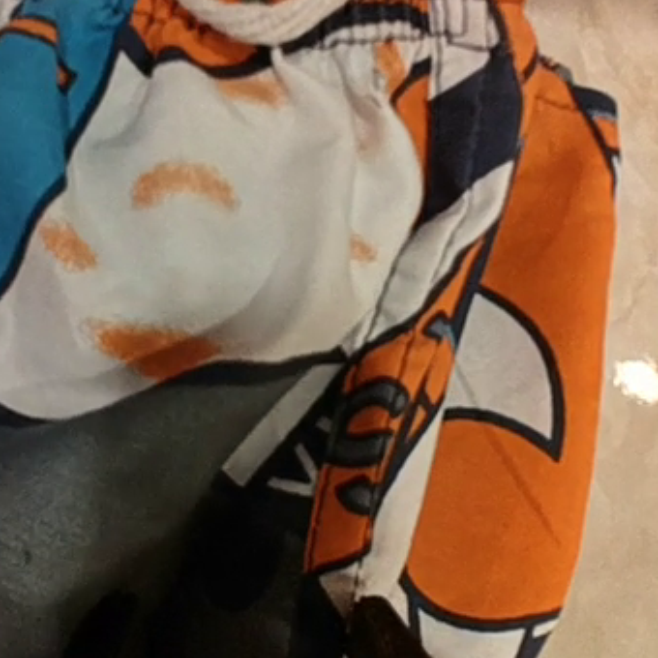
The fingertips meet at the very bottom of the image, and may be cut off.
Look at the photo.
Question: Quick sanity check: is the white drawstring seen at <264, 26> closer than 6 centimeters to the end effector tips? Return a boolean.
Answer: False

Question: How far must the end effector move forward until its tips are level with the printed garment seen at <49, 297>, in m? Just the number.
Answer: 0.016

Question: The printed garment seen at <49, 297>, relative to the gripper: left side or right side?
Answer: left

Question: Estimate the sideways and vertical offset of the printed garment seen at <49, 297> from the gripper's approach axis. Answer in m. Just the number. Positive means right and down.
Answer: (-0.027, -0.049)

